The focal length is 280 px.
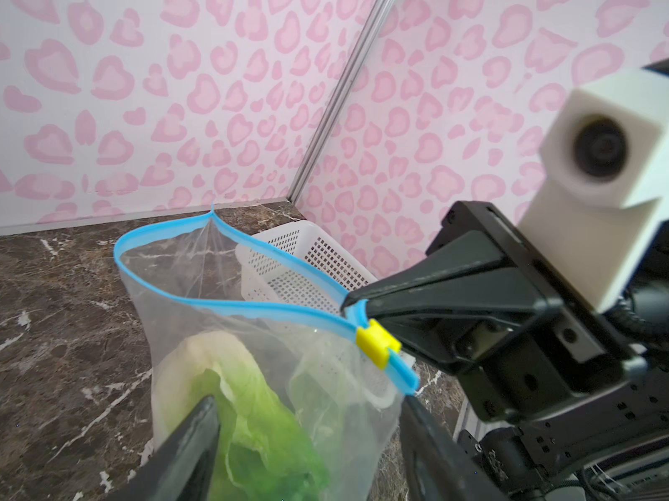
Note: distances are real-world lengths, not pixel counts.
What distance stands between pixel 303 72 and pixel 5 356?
2.395ft

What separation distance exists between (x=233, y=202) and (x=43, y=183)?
16.40 inches

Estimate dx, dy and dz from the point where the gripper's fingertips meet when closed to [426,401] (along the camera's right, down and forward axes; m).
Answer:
(0.201, 0.249, 0.525)

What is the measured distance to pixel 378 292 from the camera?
0.13m

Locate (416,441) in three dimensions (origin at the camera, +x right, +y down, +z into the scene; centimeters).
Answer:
(2.3, 5.1, 8.2)

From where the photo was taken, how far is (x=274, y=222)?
798 millimetres

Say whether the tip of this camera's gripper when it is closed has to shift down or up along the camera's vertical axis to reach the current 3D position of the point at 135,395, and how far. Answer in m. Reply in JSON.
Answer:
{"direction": "down", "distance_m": 0.126}

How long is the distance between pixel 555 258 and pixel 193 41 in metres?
0.58

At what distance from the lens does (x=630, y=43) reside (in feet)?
1.79

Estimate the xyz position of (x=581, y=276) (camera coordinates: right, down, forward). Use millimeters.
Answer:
(109, 11, 137)

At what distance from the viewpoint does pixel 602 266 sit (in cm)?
12.7

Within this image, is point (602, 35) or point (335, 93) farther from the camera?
point (335, 93)

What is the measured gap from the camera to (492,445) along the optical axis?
1.501 feet

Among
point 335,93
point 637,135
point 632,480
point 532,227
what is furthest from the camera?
point 335,93

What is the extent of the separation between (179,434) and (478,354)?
0.14 m

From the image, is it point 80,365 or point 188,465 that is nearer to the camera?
point 188,465

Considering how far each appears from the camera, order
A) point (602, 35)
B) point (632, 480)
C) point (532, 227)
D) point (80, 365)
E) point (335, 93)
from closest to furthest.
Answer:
1. point (532, 227)
2. point (80, 365)
3. point (632, 480)
4. point (602, 35)
5. point (335, 93)

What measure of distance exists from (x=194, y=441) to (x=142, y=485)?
1.6 cm

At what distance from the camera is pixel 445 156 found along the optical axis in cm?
73.8

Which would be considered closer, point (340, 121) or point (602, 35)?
point (602, 35)

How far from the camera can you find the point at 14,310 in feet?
1.08

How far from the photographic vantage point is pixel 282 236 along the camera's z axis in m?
0.60

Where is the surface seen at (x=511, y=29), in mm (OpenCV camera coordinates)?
(360, -426, 617)

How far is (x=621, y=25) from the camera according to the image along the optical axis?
1.789 feet

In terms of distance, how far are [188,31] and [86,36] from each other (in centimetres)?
15.0

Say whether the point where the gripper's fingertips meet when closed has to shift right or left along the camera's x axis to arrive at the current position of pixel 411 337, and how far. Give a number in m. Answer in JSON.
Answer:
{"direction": "right", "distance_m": 0.050}

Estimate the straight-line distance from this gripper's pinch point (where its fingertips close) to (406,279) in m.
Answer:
0.07
